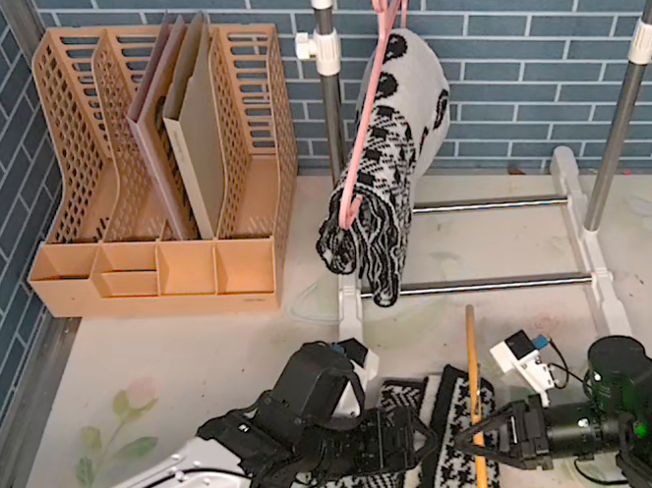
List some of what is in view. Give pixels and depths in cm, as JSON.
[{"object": "beige folder", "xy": [194, 131], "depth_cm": 89.4}, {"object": "purple folder", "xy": [159, 148], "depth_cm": 91.9}]
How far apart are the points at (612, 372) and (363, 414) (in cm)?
26.1
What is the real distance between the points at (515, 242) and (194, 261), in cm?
48.6
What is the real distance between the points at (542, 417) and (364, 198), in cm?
29.9
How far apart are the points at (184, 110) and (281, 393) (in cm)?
39.3
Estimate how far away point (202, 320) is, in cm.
104.2
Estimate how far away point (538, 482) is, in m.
0.892
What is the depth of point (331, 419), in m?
0.711
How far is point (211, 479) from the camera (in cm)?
57.0
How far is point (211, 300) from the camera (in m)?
1.022
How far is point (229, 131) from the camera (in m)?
1.107
